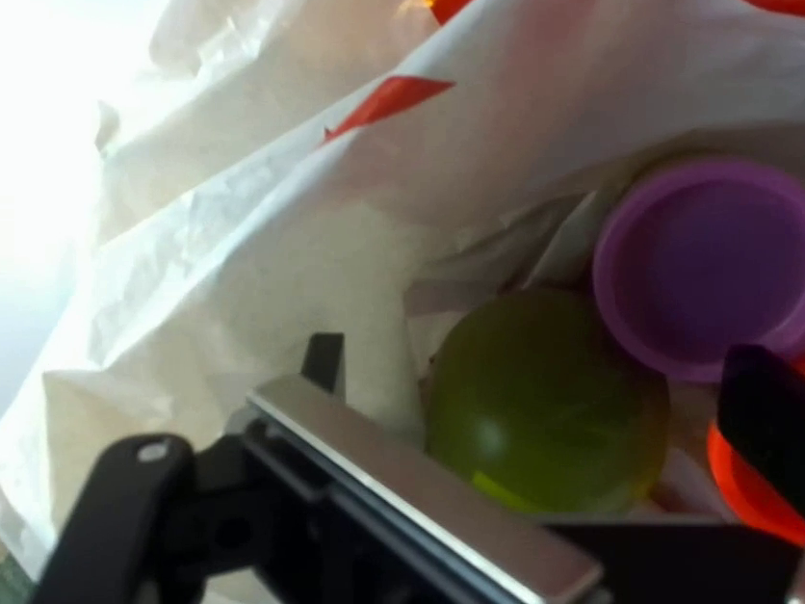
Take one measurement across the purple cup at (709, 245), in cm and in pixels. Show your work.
True span ≈ 4.2 cm
Edge pixels: (682, 162), (742, 344)
Span in the image = √((742 - 682)² + (344 - 162)²) = 192 px
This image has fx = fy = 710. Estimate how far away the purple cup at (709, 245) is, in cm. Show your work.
Depth = focal length × true span / span in the image = 710 × 4.2 / 192 = 15.5 cm
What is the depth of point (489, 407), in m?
0.166
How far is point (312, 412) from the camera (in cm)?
11.0
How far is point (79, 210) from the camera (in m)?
0.251
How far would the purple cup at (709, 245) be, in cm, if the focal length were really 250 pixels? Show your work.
Depth = focal length × true span / span in the image = 250 × 4.2 / 192 = 5.5 cm
